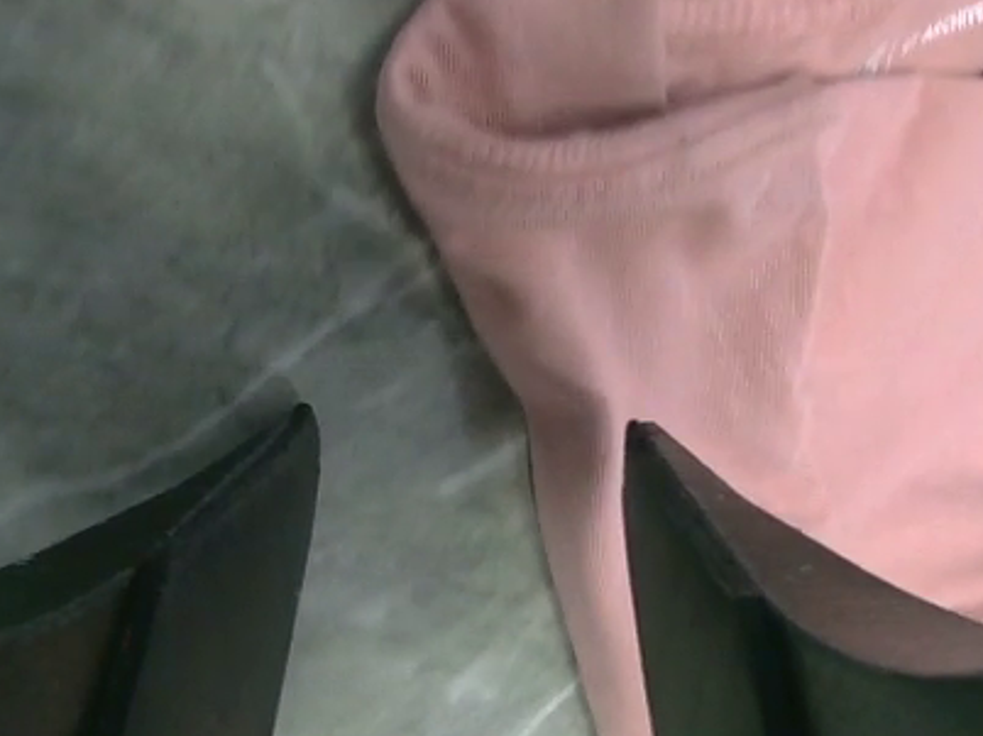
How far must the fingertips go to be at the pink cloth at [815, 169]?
Close to 7.6 centimetres.

